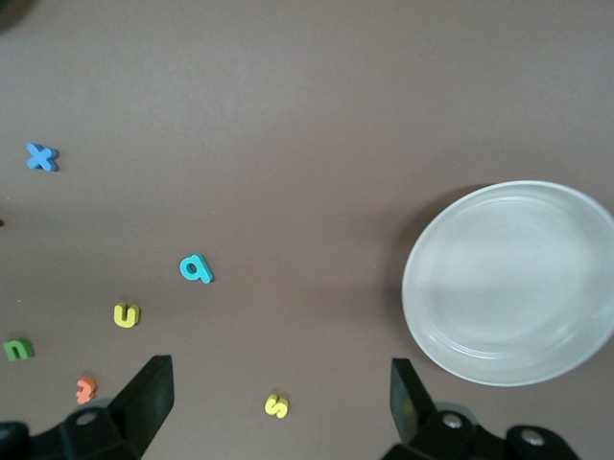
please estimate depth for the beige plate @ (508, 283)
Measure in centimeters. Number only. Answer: 35.4
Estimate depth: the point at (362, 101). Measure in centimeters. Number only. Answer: 33.2
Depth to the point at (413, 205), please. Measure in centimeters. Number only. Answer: 34.9
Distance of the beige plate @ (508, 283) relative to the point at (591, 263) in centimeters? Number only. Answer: 7.3
